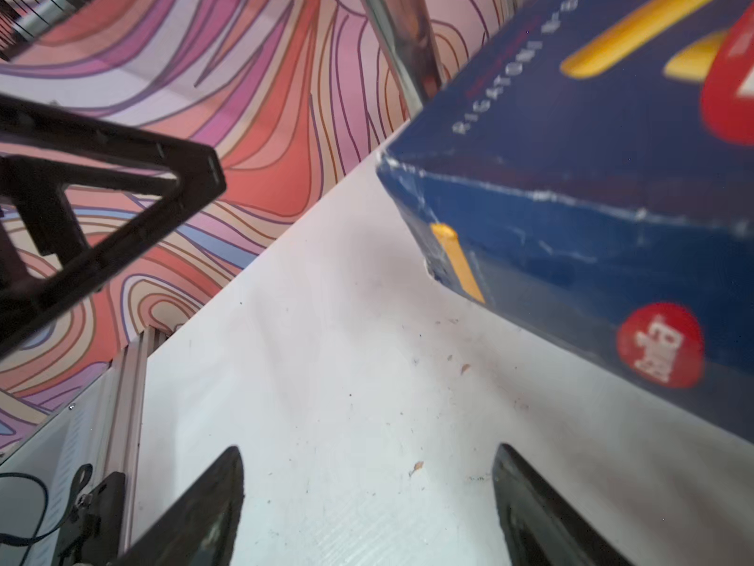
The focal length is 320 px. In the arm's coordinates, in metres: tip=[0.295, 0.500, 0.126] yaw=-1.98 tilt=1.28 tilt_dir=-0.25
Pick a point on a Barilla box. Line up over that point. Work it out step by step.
Barilla box: at (638, 171)
Going straight down, the gripper lands at: (457, 524)
Error right in the picture ≈ 0.088 m
Error up in the picture ≈ 0.036 m
Picture right, in the arm's axes = (cos(yaw), sin(yaw)) = (cos(-1.98), sin(-1.98)) = (-0.398, -0.917)
Picture up, in the arm's axes = (-sin(yaw), cos(yaw)) = (0.917, -0.398)
Move = error right × picture right + error up × picture up = 0.088 × (-0.398, -0.917) + 0.036 × (0.917, -0.398) = (-0.002, -0.095) m
Goal = tip + move = (0.295, 0.500) + (-0.002, -0.095) = (0.293, 0.405) m
Distance to move = √((-0.002)² + (-0.095)²) = 0.095 m
Lined up before the move (within 0.02 m)? 0.095 ≥ 0.02, so no
